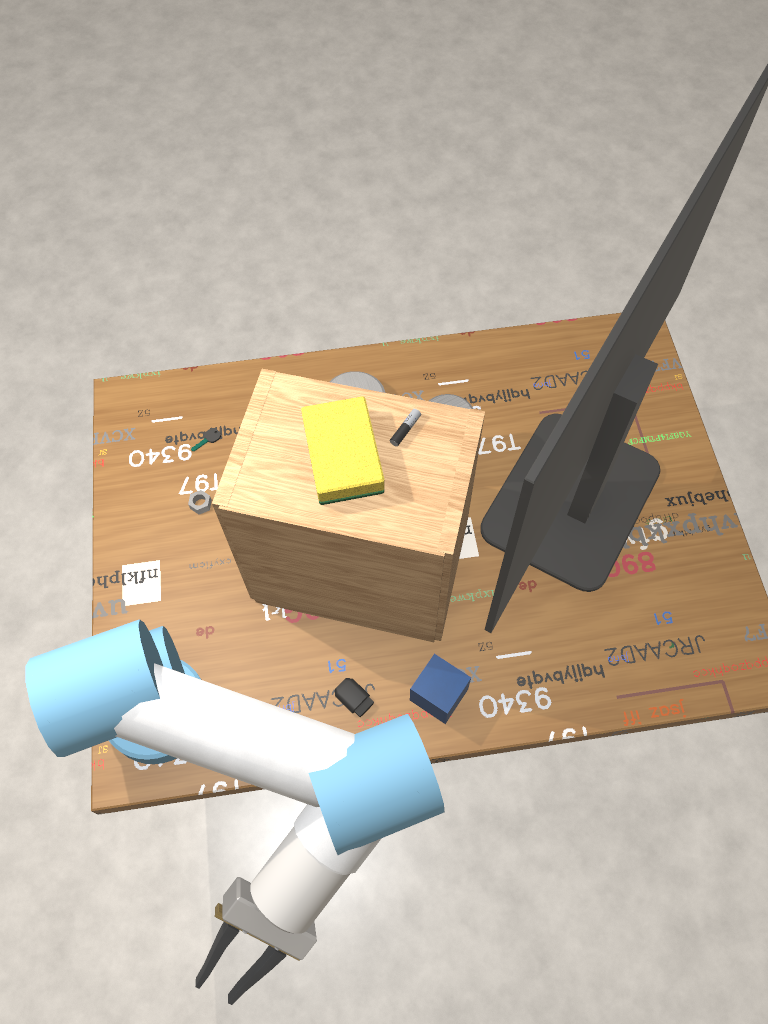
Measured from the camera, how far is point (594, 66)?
2.429 metres

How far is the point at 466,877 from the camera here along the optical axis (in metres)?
1.489

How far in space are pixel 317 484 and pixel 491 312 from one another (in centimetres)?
132.4

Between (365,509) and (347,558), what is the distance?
0.064 m

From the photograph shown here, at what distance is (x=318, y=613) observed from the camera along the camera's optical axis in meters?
1.057

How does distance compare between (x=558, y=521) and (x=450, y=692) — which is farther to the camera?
(x=558, y=521)

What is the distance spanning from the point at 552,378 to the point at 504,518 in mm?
238

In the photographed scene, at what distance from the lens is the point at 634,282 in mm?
2077

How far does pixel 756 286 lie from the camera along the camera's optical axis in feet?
6.778

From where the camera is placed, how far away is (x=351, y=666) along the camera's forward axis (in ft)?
3.405

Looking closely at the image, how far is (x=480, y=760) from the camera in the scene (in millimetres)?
1578

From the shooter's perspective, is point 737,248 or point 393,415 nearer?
point 393,415

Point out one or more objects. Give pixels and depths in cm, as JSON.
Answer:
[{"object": "nut", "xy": [197, 497], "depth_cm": 113.6}, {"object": "sponge", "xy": [343, 450], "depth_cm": 84.8}]

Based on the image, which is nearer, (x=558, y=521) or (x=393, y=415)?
(x=393, y=415)

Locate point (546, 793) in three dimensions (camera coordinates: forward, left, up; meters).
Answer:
(1.550, -0.287, -0.498)

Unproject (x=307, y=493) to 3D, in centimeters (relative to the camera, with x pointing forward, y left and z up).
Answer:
(85.8, 7.5, 1.8)

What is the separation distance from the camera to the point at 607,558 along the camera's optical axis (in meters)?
1.086

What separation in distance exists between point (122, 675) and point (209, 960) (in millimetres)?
271
